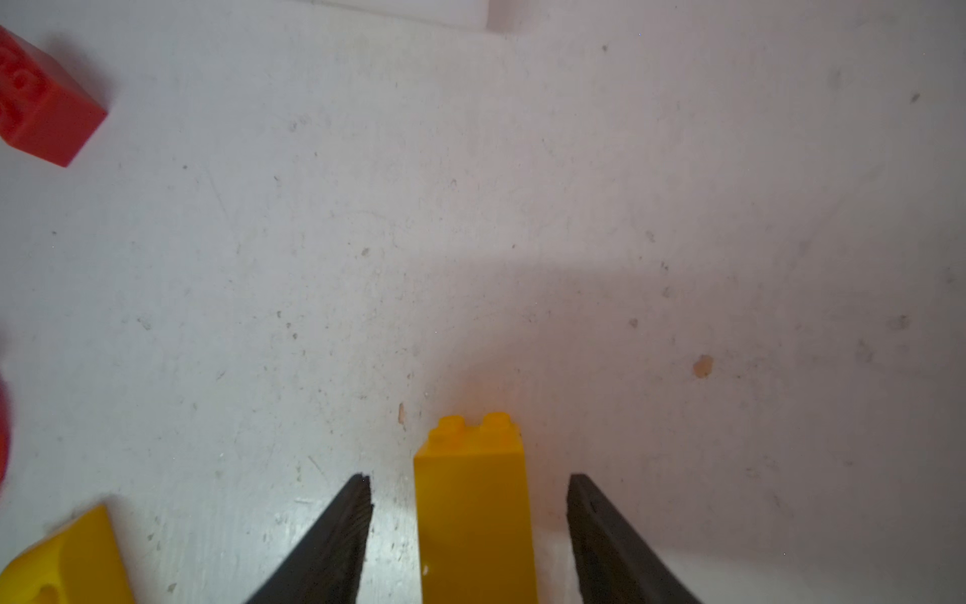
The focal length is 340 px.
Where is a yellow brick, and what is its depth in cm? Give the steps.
Position in the image: (471, 472)
Endpoints: (417, 515), (529, 507)
Apparent size = sqrt((529 - 417)^2 + (515 - 507)^2) = 112 px
True size: about 3.3 cm
Distance = focal length * true size / apparent size = 340 * 3.3 / 112 = 10.0 cm
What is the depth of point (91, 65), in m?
0.162
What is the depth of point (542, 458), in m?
0.125
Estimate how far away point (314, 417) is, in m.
0.134
